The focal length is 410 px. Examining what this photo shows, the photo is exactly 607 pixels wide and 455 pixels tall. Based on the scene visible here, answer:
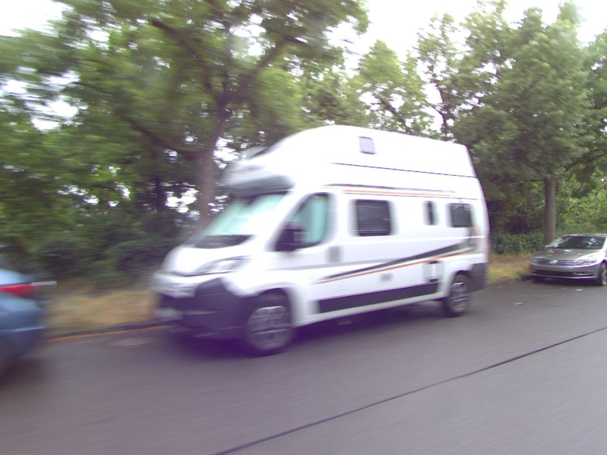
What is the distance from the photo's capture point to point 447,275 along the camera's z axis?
745 centimetres

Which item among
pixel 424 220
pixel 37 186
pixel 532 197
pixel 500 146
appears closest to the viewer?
pixel 424 220

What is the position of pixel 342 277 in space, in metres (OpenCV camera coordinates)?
(0.52, 0.66, 5.75)

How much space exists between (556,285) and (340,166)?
826 centimetres

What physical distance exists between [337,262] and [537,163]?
519 inches

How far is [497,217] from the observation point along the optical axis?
22.6 meters

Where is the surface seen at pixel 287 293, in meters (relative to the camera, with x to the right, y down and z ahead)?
(-0.20, 0.81, 5.29)

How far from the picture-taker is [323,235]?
18.2ft

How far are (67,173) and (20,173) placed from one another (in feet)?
5.92

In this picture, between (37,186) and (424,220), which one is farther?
(37,186)

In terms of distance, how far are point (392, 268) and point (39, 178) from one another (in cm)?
1106

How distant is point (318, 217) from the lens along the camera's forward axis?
223 inches

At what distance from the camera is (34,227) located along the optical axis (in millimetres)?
10428

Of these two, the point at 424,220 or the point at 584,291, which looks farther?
the point at 584,291

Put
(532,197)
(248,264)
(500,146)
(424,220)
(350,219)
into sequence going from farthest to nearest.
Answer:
(532,197) → (500,146) → (424,220) → (350,219) → (248,264)

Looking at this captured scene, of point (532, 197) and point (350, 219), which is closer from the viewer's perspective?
point (350, 219)

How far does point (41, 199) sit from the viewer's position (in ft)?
39.0

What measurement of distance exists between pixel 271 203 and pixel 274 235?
57cm

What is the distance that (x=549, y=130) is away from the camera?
12.9 m

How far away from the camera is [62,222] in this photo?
11104 mm

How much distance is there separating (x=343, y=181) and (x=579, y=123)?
12.5 metres

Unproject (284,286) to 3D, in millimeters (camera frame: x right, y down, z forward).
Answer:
(-238, 704, 5173)

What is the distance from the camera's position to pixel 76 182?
1318 cm
